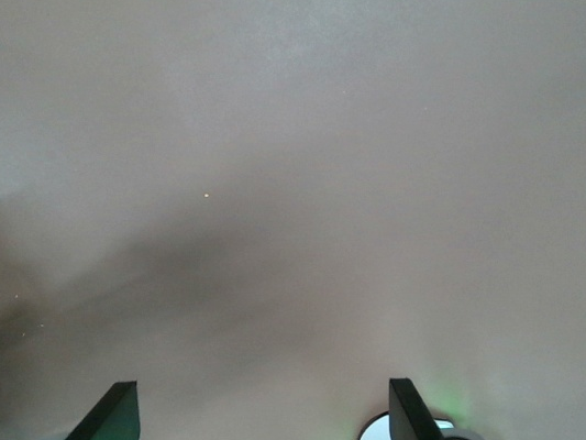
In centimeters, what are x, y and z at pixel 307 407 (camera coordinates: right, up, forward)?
(2.3, -30.8, 68.8)

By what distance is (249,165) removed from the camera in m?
0.572

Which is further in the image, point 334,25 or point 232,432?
point 232,432

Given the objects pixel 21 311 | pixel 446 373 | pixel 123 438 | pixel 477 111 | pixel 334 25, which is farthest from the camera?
pixel 446 373

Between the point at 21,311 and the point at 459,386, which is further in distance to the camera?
the point at 459,386

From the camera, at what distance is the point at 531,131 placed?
1.907 feet

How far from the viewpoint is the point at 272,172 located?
57.6cm

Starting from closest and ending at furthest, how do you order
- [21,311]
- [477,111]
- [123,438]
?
[123,438] → [477,111] → [21,311]

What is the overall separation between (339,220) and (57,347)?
0.461 m

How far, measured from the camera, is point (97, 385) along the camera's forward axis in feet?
2.142

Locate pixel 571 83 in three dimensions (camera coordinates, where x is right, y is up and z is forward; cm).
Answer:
(37.0, 18.2, 56.6)

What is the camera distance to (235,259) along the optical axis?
0.608 m

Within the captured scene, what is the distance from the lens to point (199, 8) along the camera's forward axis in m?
0.516

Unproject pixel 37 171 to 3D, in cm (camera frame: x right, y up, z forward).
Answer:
(-33.5, 6.4, 55.7)

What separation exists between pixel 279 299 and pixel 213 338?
119 mm

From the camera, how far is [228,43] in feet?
1.736

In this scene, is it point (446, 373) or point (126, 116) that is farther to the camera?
point (446, 373)

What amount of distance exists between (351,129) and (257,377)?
0.405 meters

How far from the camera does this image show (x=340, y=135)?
568 mm

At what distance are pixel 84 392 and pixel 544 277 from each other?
0.737 metres

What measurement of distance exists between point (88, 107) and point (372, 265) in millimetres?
437

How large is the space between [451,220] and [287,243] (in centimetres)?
23.8

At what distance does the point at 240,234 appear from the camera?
0.598 metres
